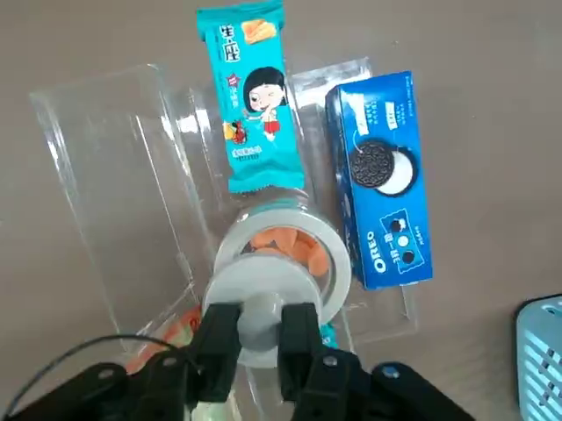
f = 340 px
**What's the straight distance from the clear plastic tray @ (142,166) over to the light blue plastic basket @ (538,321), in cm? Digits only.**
46.1

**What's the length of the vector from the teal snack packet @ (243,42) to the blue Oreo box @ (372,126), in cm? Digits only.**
11.8

